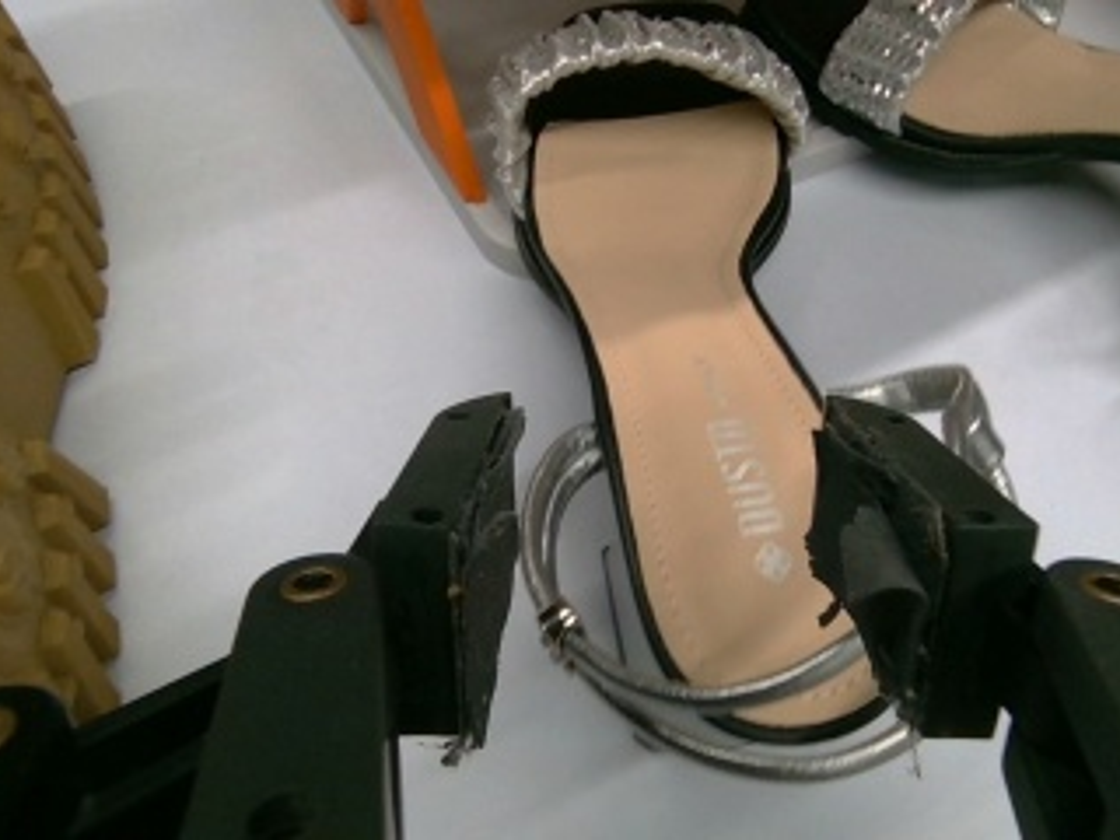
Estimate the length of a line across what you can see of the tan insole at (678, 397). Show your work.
Actual size: about 4.5 cm
Edge pixels: (602, 410), (799, 379)
Apparent size = sqrt((799 - 602)^2 + (410 - 379)^2) = 199 px
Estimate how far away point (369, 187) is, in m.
0.261
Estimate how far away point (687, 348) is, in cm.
17.4
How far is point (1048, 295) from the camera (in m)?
0.250
